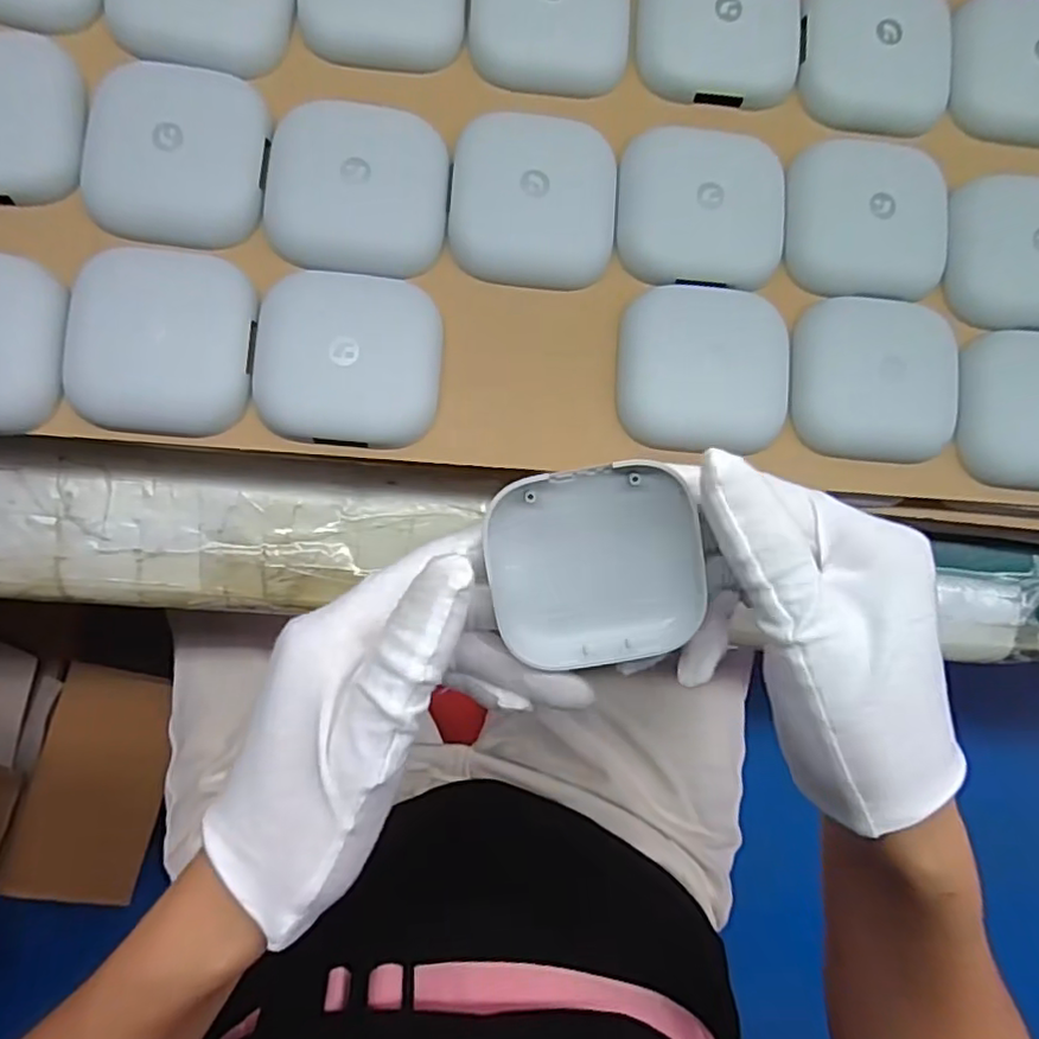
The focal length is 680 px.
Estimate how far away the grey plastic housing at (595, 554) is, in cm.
22.6
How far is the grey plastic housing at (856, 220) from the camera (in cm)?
27.4
